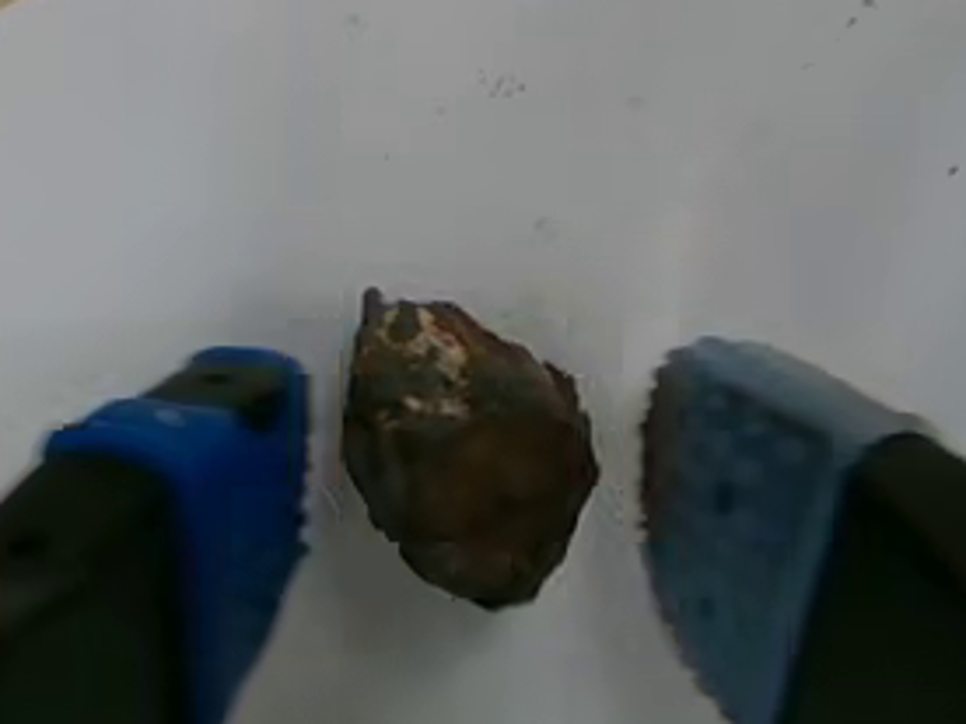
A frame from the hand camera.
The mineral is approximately 0.9 inches in width.
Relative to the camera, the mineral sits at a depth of 4.7 inches.
